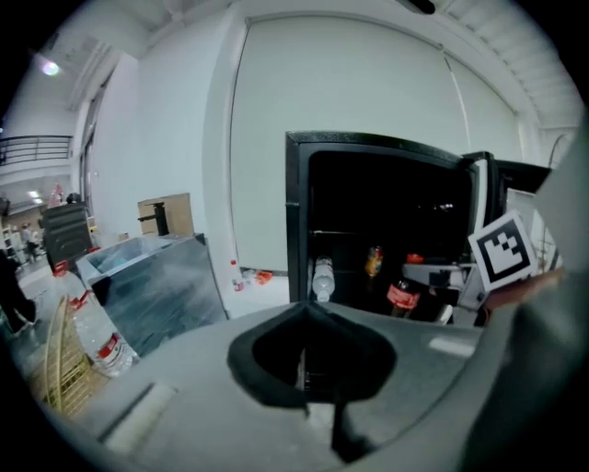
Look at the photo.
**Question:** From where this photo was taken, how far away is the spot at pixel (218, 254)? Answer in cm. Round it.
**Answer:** Roughly 74 cm from the viewpoint.

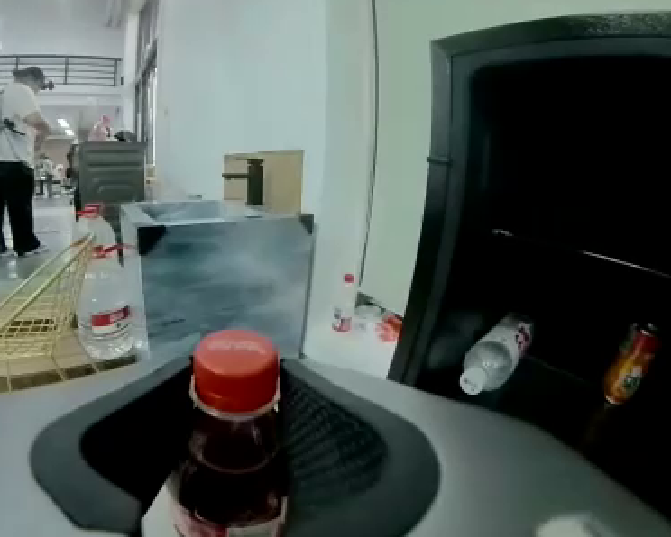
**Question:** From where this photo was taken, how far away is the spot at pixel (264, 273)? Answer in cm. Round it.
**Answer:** Roughly 78 cm from the viewpoint.

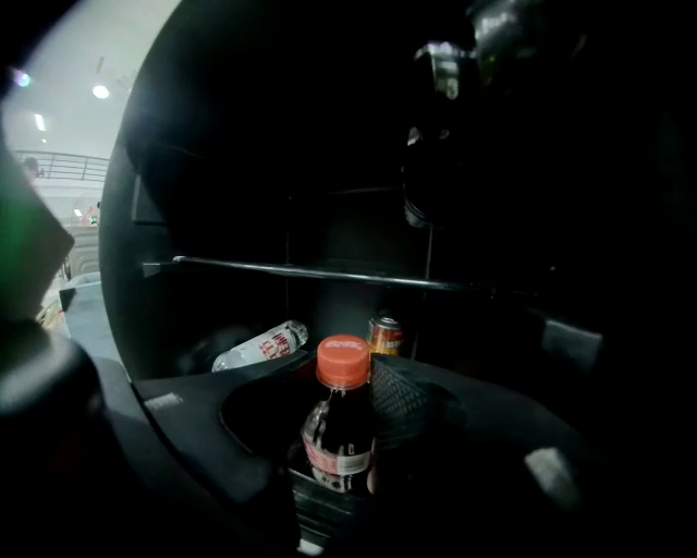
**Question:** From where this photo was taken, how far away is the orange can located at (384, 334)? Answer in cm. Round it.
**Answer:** Roughly 24 cm from the viewpoint.

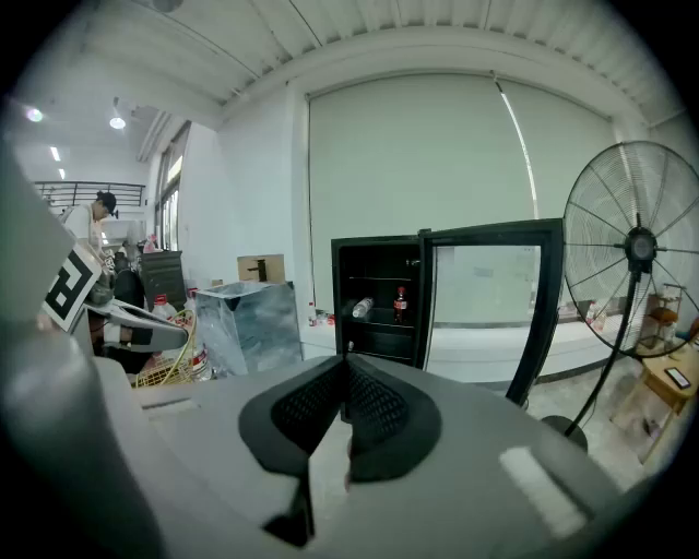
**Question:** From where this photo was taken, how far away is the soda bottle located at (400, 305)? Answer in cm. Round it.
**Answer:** Roughly 75 cm from the viewpoint.

